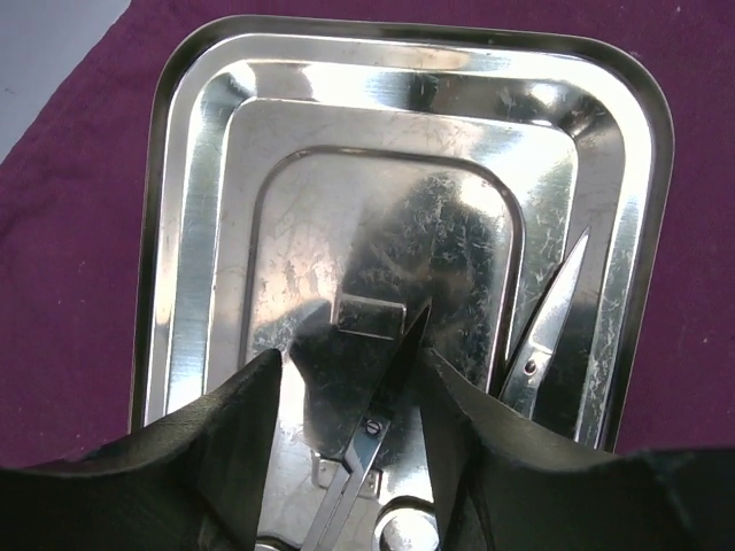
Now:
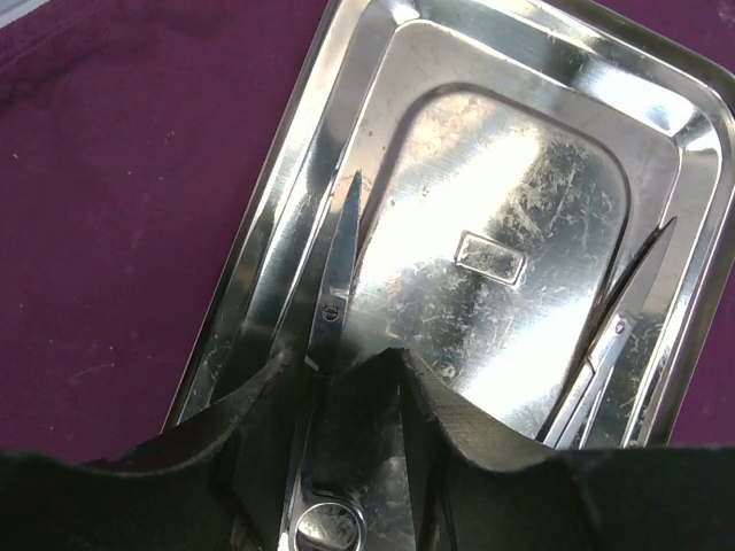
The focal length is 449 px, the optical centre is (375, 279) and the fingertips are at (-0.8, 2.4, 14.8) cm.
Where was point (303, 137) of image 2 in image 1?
[176, 242]
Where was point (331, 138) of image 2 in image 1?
[199, 237]
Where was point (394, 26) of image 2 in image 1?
[228, 114]
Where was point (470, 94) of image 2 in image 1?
[314, 157]
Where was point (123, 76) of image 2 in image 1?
[40, 227]
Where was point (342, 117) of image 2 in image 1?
[204, 215]
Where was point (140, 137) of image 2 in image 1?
[62, 271]
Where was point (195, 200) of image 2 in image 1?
[110, 313]
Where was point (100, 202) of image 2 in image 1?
[48, 328]
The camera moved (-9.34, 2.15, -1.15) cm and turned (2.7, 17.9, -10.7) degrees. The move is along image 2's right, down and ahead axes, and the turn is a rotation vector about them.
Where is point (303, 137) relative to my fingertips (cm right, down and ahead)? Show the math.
Match in image 1: (176, 242)
Lens distortion: small
Without the rotation = (176, 242) rotated by (-2.7, -17.9, 10.7) degrees = (-12, 198)
Shift in x = -12 - 303 = -315 px
Pixels from centre = -12 - 375 = -387 px
Depth = (focal length * move right - pixels from centre * move ahead) / shift = (449 * (-9.34) - (-387) * (-1.15)) / (-315) = (-4193.66 - 445.05) / (-315) = -4638.71 / (-315) = 14.7 cm
Right of the camera = (x - centre x) * depth / focal length = (303 - 375) * 14.7 / 449 = -2.4 cm
Down from the camera = (y - centre y) * depth / focal length = (137 - 279) * 14.7 / 449 = -4.6 cm
From the fingertips = (right, down, depth) - fingertips = (-2.4, -4.6, 14.7) - (-0.8, 2.4, 14.8) = (-1.6, -7.0, -0.1) cm
If I closed now, would that point be between the fingertips? no
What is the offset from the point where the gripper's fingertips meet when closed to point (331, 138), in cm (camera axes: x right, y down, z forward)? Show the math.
Match in image 1: (199, 237)
Lens distortion: small
Without the rotation = (199, 237) rotated by (-2.7, -17.9, 10.7) degrees = (22, 199)
Shift in x = 22 - 331 = -309 px
Pixels from centre = 22 - 375 = -353 px
Depth = (focal length * move right - pixels from centre * move ahead) / shift = (449 * (-9.34) - (-353) * (-1.15)) / (-309) = (-4193.66 - 405.95) / (-309) = -4599.61 / (-309) = 14.9 cm
Right of the camera = (x - centre x) * depth / focal length = (331 - 375) * 14.9 / 449 = -1.5 cm
Down from the camera = (y - centre y) * depth / focal length = (138 - 279) * 14.9 / 449 = -4.7 cm
From the fingertips = (right, down, depth) - fingertips = (-1.5, -4.7, 14.9) - (-0.8, 2.4, 14.8) = (-0.7, -7.1, 0.1) cm
If I closed now, would that point be between the fingertips? no
